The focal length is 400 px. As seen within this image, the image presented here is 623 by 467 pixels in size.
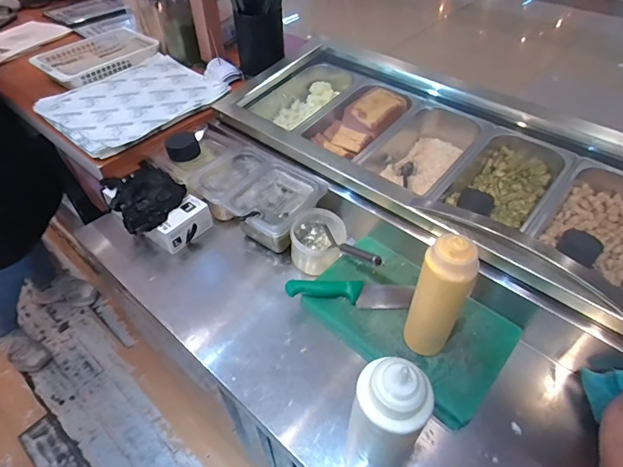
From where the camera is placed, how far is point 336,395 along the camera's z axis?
2.044ft

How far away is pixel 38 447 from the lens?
1338 millimetres

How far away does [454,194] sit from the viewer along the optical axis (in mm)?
814

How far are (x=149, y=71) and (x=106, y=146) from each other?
14.62 inches

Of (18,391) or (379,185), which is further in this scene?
(18,391)

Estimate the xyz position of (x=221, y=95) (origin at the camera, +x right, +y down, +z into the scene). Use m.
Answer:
(-0.229, -0.350, 1.023)

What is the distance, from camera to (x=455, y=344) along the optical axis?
646 millimetres

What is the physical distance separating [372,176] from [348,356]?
0.327 meters

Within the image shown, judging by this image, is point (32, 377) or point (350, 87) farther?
point (32, 377)

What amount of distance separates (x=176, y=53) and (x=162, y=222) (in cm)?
60.7

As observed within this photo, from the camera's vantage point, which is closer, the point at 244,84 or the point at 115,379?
the point at 244,84

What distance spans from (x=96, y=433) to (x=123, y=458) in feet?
0.474

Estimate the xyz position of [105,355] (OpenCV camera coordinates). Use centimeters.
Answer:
(-80.2, 47.7, 157.4)

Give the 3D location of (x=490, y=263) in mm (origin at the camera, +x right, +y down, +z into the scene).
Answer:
(292, 48, 657)

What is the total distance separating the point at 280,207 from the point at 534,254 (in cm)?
45.1

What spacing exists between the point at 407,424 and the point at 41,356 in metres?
1.584

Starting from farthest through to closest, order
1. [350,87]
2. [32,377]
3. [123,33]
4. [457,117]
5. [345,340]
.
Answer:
[32,377]
[123,33]
[350,87]
[457,117]
[345,340]

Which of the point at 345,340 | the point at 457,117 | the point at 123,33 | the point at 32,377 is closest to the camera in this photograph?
the point at 345,340

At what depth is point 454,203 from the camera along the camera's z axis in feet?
2.634

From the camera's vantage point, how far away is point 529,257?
602 mm

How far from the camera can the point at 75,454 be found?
4.320 ft

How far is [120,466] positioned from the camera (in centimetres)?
128.4

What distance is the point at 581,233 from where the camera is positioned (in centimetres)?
70.3
